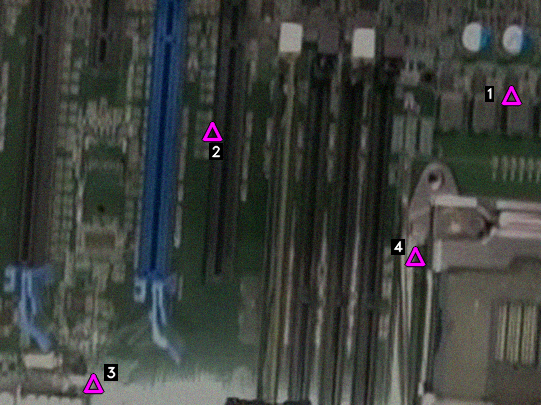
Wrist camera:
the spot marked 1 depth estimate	238 millimeters
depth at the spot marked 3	245 millimeters
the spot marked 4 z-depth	240 millimeters
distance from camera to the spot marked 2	238 millimeters
